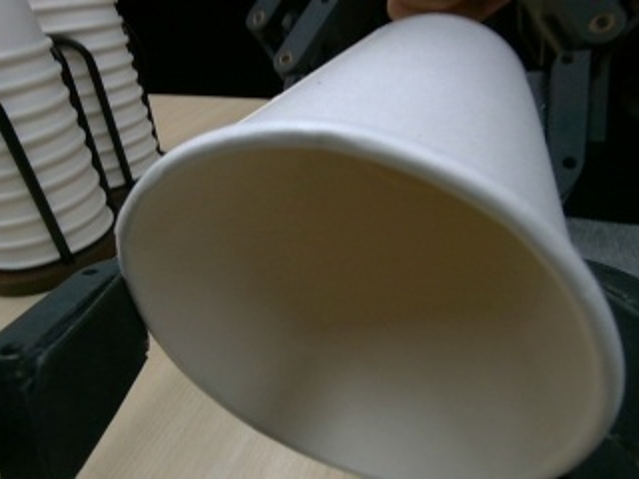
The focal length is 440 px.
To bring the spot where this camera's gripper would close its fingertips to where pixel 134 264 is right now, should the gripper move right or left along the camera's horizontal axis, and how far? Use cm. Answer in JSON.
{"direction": "left", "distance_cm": 3.4}

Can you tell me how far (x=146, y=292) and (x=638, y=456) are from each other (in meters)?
0.073

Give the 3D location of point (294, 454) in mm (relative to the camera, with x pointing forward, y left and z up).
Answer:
(172, 10, -86)

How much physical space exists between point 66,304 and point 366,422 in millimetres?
56

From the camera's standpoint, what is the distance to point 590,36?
0.113 m

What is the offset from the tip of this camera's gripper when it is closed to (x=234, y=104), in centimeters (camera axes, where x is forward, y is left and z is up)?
(44.6, 11.6, 18.3)

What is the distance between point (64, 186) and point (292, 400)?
0.239m

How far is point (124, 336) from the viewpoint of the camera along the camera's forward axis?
0.069 metres

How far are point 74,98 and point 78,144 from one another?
3.7 centimetres

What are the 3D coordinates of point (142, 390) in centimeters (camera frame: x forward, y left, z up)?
(20.1, 8.4, -7.1)

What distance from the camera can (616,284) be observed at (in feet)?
0.207

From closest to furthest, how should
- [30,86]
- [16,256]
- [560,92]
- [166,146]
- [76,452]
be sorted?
[76,452]
[560,92]
[30,86]
[16,256]
[166,146]

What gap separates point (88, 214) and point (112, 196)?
0.040 metres

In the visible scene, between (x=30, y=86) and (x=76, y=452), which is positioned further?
(x=30, y=86)

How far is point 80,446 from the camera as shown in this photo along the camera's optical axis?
6.2cm

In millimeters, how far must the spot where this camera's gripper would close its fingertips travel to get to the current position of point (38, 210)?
218

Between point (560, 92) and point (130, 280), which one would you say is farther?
point (560, 92)

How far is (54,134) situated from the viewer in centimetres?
24.7

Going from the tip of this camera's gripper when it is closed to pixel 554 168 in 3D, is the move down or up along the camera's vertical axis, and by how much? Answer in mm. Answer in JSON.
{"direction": "up", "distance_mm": 26}

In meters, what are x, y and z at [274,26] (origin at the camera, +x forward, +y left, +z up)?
(0.153, 0.016, 0.075)

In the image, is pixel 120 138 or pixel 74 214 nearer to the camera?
pixel 74 214

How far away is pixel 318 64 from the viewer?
15.1 centimetres

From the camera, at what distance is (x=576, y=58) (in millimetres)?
113

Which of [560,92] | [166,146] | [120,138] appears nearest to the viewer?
[560,92]

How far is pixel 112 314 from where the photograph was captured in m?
0.067

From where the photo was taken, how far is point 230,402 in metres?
0.081

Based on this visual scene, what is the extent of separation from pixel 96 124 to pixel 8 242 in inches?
4.40
